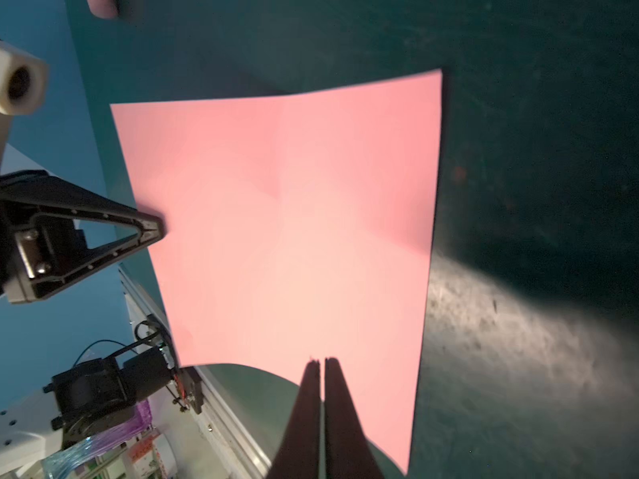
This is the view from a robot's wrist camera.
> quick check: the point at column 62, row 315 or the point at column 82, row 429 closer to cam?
the point at column 82, row 429
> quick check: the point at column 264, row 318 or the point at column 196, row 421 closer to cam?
the point at column 264, row 318
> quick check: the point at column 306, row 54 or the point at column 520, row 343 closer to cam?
the point at column 520, row 343
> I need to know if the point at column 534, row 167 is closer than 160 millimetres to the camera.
yes
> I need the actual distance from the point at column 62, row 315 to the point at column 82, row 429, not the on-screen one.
367 millimetres
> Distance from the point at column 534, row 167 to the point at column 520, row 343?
62 millimetres
